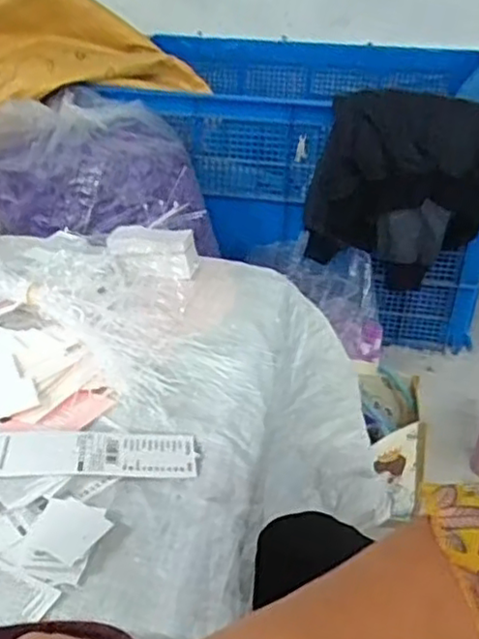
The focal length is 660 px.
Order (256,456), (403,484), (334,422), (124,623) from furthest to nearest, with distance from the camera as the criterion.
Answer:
(403,484)
(334,422)
(256,456)
(124,623)

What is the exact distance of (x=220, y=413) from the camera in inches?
21.21

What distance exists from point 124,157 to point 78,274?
60.4 centimetres

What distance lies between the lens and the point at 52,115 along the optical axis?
116.7 centimetres

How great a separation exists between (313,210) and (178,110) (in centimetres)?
32.6

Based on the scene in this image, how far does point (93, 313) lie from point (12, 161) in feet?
2.074

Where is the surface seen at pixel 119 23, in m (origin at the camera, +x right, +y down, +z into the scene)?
(-0.230, -0.567, 1.257)

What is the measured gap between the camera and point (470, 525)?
0.999ft

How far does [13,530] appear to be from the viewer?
0.440 m

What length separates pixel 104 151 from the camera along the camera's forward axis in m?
1.147

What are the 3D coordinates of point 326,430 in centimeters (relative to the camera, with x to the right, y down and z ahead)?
(10.8, 13.8, 82.2)

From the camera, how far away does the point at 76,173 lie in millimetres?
1109

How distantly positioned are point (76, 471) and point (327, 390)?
1.315ft

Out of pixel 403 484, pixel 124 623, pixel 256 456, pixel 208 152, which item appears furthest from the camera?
pixel 208 152

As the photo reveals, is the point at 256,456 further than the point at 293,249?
No

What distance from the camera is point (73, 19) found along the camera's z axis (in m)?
1.242

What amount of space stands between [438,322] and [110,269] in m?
1.019

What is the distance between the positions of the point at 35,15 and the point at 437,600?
4.187 ft

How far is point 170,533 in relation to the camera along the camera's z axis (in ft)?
1.440

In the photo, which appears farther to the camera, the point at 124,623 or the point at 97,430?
the point at 97,430

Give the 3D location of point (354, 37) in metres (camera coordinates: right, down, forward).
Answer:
(0.293, -0.718, 1.674)

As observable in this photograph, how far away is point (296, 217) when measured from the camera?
53.24 inches

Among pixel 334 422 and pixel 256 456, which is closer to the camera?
pixel 256 456
